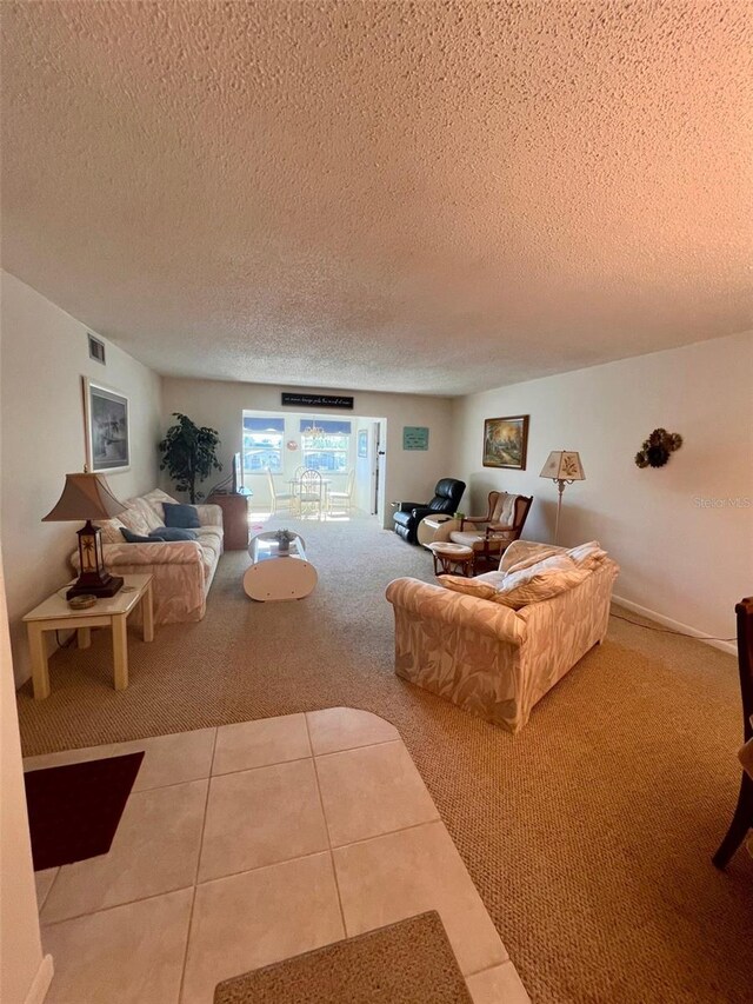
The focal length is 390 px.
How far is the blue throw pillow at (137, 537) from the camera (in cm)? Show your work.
Endpoints: (120, 529), (154, 540)
Actual span ≈ 29.8 cm
Apparent span = √((154 − 120)² + (540 − 529)²) = 36 px
Distance = focal length × actual span ÷ apparent span = 390 × 29.8 ÷ 36 = 322.8 cm
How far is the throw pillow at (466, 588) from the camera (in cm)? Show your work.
Endpoints: (436, 577), (496, 594)
Actual span ≈ 36.6 cm
Apparent span = √((496 − 436)² + (594 − 577)²) = 62 px
Distance = focal length × actual span ÷ apparent span = 390 × 36.6 ÷ 62 = 230.2 cm
